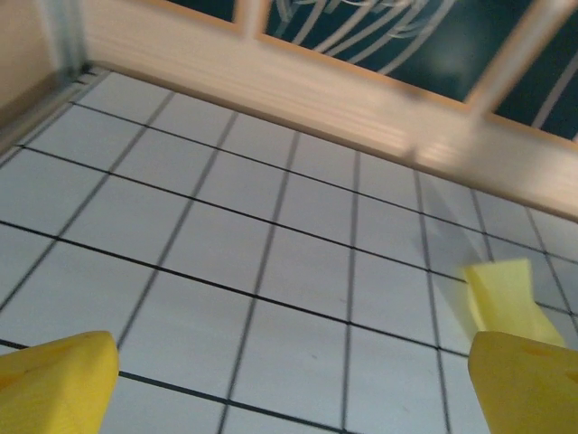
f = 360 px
measured depth of the spot at pixel column 268, row 403 - 295 millimetres
the spot at pixel column 392, row 61 to the spot at pixel column 78, row 251 straight line - 453 millimetres
camera range to the spot at pixel column 577, row 143 - 530 millimetres
